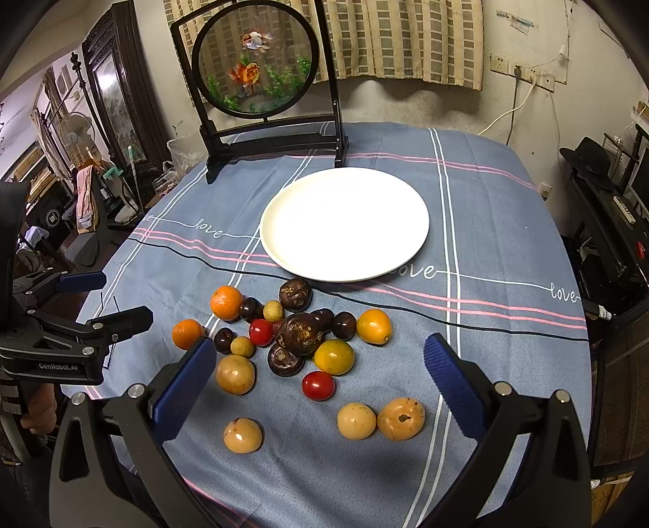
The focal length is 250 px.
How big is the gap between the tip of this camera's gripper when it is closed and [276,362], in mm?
155

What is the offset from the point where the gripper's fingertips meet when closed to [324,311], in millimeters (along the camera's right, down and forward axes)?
(2, 16, 156)

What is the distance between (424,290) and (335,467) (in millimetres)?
234

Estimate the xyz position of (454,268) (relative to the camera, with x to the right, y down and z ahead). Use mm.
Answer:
(181, 3, 304)

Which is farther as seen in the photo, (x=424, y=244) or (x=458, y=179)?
(x=458, y=179)

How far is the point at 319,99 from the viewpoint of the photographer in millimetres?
1006

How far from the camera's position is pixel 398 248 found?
1.115 feet

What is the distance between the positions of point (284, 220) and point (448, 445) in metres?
0.397

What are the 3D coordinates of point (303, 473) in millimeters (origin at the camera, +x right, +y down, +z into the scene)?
(-18, 208, 185)

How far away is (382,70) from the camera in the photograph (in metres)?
0.747

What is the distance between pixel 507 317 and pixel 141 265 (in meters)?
0.631

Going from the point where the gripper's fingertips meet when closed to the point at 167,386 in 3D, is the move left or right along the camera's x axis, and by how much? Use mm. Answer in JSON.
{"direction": "left", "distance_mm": 55}

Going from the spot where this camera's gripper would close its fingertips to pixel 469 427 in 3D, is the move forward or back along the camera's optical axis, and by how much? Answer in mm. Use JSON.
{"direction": "back", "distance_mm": 67}

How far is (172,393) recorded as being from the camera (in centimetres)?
6.7

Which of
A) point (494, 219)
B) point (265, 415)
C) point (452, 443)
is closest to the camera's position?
point (452, 443)

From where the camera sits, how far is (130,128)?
109.8 cm

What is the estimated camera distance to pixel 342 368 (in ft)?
0.777

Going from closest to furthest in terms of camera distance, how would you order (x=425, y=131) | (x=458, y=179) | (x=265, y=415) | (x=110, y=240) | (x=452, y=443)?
(x=452, y=443) < (x=265, y=415) < (x=458, y=179) < (x=425, y=131) < (x=110, y=240)

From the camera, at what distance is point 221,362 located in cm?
25.1

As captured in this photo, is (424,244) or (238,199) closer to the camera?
(424,244)

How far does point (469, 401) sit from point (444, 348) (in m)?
0.029

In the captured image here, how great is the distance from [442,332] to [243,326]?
0.248 meters

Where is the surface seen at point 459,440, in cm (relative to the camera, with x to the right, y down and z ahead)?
(13.9, 17.5, 17.6)

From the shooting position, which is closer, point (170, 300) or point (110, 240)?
point (170, 300)

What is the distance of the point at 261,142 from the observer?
563mm

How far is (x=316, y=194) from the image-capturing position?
0.444m

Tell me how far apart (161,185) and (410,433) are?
161.2cm
